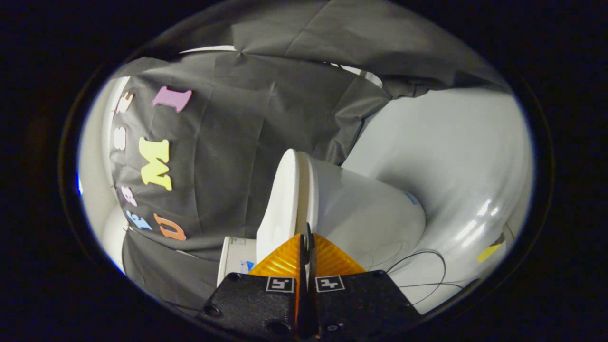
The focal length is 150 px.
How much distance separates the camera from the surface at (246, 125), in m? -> 0.786 meters
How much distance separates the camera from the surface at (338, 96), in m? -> 0.781 meters
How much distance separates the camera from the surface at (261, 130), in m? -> 0.822 meters
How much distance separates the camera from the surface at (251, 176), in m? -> 0.917 meters
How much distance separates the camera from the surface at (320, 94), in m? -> 0.760 meters
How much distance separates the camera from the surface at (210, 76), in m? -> 0.553 meters
